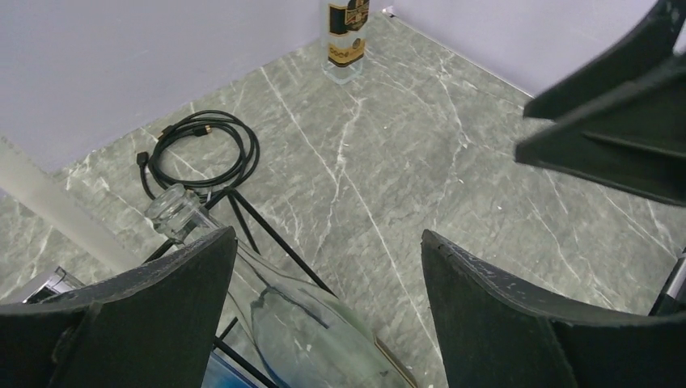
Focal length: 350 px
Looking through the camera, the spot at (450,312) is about 4.3 inches away.
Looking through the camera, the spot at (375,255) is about 18.0 inches away.
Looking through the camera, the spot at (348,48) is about 23.1 inches away.
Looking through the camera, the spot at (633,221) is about 19.7 inches away.
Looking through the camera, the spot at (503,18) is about 25.8 inches away.
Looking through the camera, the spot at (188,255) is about 4.2 inches away.
